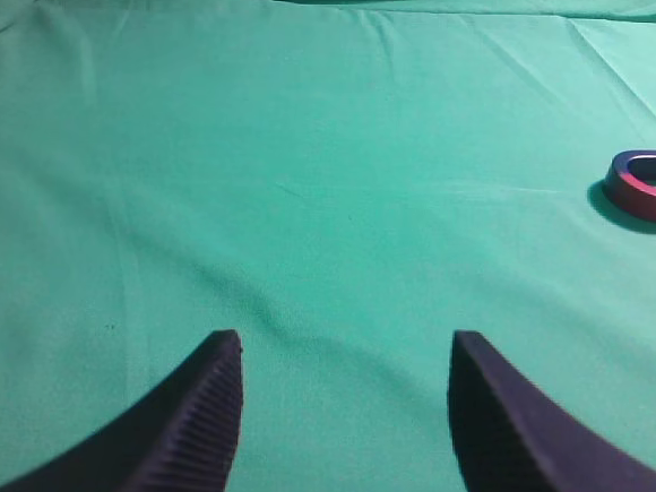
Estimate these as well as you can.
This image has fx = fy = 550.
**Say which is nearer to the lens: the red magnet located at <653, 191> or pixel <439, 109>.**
That would be the red magnet located at <653, 191>.

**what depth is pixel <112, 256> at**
Depth: 285 mm.

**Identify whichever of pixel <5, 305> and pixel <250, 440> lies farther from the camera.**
That's pixel <5, 305>.

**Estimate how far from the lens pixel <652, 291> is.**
Maybe 279 mm.

